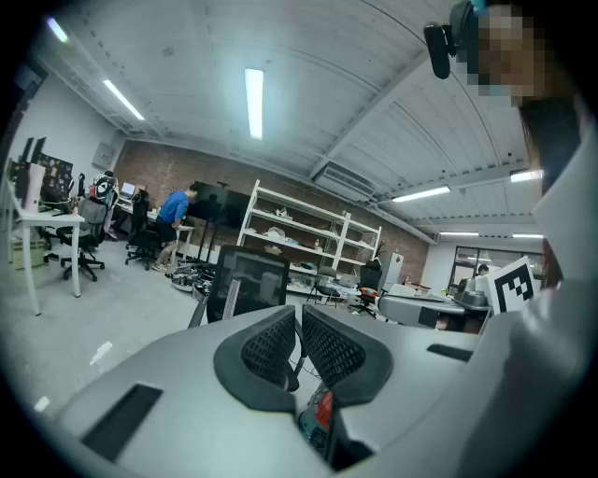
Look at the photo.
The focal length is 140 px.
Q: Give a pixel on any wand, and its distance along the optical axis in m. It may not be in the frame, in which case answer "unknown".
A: unknown
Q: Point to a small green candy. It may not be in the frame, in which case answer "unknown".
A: unknown
Q: Where in the image can you see a chair? It may not be in the frame, in which case answer "unknown".
A: <248, 279>
Q: Depth to the point at <286, 130>, please. [m] A rough figure will do.
A: 2.3 m
